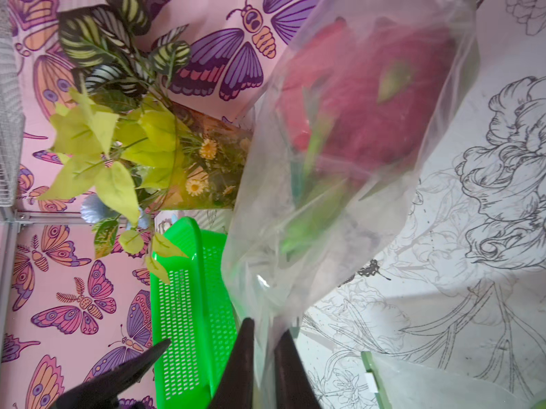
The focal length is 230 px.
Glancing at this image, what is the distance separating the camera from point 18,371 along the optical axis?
1.936 ft

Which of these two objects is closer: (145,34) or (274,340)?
(274,340)

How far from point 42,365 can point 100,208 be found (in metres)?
0.64

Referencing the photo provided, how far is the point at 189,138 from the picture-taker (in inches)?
12.43

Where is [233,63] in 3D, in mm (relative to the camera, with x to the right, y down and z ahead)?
(-70, -232, 398)

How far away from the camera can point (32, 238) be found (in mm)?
691

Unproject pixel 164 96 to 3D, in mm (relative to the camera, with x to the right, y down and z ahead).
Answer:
(-152, -141, 312)

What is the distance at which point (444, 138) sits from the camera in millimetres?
227

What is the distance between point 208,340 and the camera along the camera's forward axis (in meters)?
0.34

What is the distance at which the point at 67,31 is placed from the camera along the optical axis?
206 mm

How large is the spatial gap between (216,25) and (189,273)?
1.660 ft

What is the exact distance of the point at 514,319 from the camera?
0.625 feet

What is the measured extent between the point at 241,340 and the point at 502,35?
0.972 ft

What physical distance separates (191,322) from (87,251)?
1.682 ft

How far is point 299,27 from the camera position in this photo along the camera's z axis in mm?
365

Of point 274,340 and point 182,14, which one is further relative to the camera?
point 182,14

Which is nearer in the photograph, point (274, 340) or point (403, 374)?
point (274, 340)

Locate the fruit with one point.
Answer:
(384, 116)
